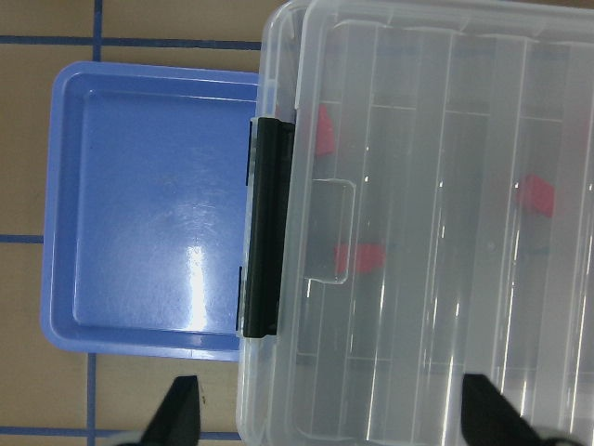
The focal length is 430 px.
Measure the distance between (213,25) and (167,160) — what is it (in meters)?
0.17

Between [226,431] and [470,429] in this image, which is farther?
[226,431]

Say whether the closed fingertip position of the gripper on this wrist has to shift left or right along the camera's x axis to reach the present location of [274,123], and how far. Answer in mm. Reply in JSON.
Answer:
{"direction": "left", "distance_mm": 33}

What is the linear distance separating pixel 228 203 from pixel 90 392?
28.9 centimetres

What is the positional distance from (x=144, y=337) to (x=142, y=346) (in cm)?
1.3

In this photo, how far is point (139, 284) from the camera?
52.3cm

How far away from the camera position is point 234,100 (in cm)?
52.1

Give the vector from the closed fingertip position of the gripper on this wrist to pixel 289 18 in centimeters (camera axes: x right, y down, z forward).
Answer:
(-2.2, -22.8, 19.5)

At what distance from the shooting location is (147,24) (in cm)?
52.2

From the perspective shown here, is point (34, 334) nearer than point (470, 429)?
No

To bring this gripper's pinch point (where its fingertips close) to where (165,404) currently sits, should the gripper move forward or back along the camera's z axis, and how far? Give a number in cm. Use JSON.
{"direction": "back", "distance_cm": 3.7}

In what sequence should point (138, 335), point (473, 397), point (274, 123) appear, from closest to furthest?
point (473, 397) < point (274, 123) < point (138, 335)

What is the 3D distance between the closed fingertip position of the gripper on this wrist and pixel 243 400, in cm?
22.3

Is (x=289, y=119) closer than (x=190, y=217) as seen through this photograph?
Yes

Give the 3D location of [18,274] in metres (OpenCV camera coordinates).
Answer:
(-0.346, 0.064, 0.524)

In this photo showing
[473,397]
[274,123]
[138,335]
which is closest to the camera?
[473,397]

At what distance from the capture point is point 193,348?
50.5cm

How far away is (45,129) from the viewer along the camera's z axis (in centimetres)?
52.2

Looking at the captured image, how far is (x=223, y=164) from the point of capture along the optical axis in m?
0.52

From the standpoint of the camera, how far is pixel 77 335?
50.6cm

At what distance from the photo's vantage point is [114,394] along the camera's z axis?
20.74 inches

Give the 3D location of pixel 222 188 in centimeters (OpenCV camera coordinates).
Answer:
(-9.6, -4.2, 52.2)

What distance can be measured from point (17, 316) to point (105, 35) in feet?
1.18

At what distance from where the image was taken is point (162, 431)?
11.1 centimetres

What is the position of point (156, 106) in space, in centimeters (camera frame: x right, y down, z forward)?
(-17.5, -14.1, 52.0)

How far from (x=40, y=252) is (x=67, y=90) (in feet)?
0.65

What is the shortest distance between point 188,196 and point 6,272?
0.24m
